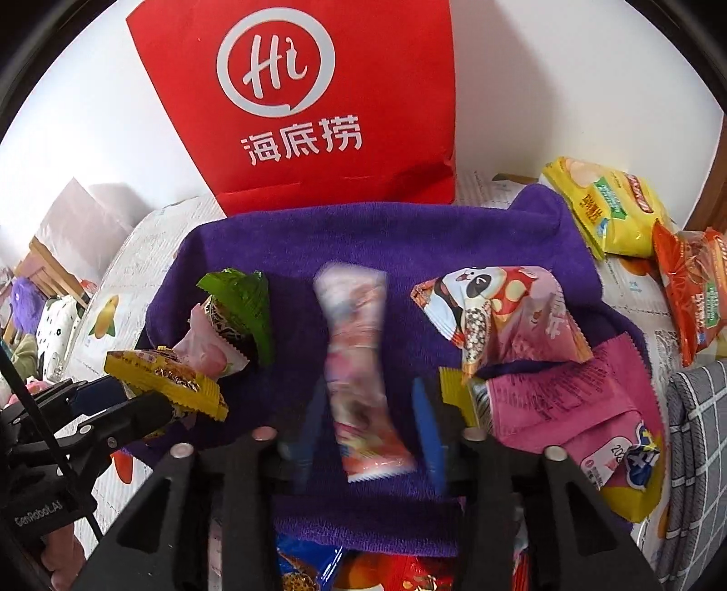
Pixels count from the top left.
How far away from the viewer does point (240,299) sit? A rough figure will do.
Approximately 15 centimetres.
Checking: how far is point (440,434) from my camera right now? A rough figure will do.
About 8 centimetres from the camera.
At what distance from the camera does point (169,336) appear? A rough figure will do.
18 centimetres, roughly.
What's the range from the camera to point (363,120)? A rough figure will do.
It's 16 centimetres away.
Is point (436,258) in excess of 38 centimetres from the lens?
no
